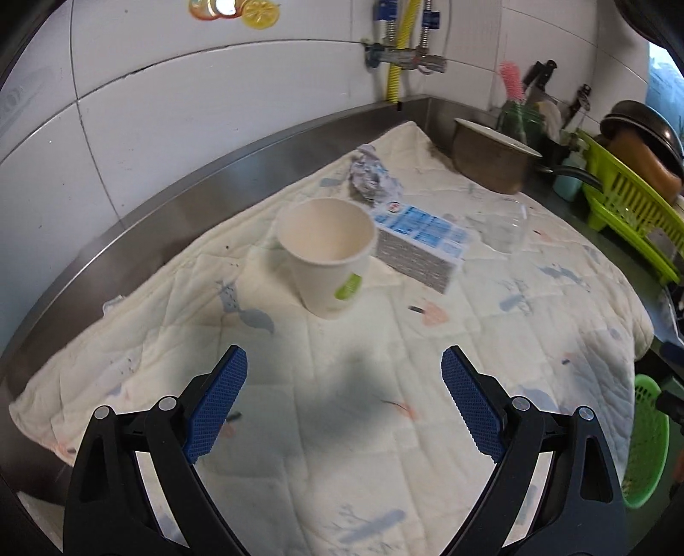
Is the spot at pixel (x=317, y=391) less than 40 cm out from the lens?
yes
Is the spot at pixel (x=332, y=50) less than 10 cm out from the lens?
no
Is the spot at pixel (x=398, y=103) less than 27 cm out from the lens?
no
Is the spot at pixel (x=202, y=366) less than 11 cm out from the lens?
no
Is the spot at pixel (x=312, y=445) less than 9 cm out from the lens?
no
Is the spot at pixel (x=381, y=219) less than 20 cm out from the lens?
no
